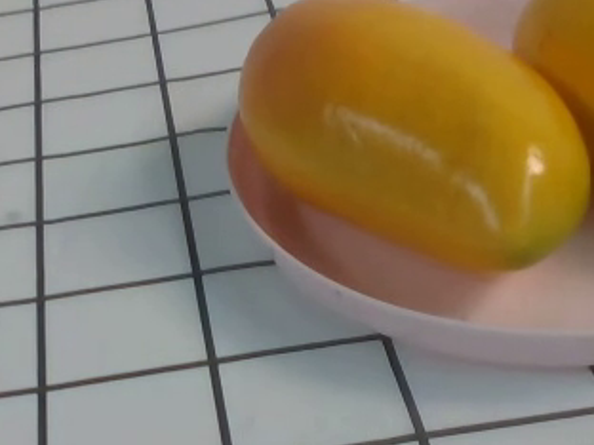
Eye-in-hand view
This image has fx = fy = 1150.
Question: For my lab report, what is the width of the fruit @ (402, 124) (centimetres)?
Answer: Roughly 5.9 centimetres

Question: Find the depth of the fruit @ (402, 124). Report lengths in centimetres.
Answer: Roughly 29.5 centimetres

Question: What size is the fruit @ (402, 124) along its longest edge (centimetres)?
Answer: Roughly 10.3 centimetres

